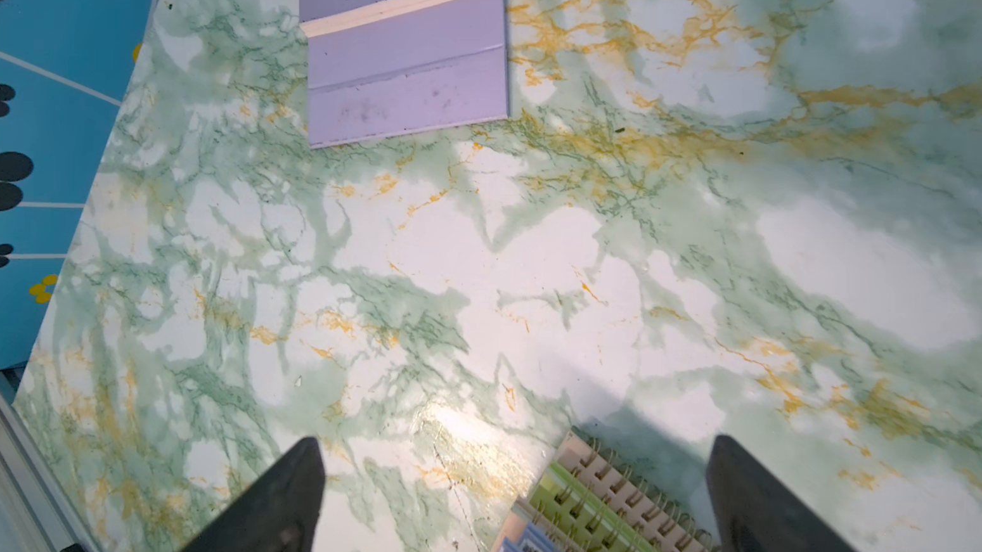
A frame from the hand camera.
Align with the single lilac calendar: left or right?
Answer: For the single lilac calendar, it's left.
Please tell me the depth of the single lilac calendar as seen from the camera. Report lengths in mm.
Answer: Approximately 280 millimeters.
